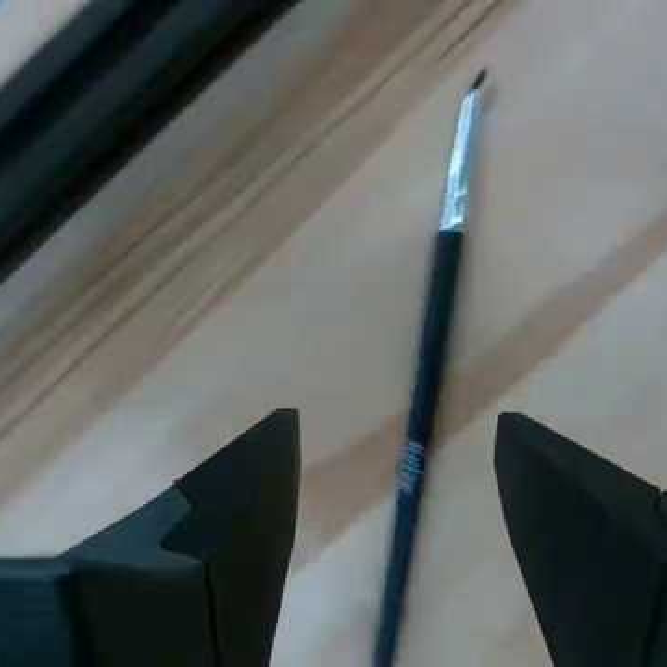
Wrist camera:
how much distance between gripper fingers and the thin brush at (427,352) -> Roughly 1.1 in.
